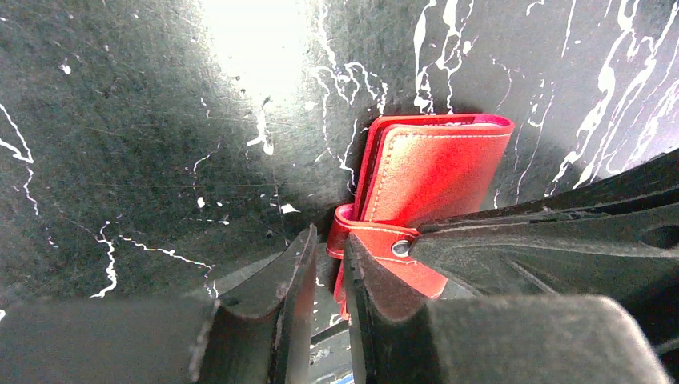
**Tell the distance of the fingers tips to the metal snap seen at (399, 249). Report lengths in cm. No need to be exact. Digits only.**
3

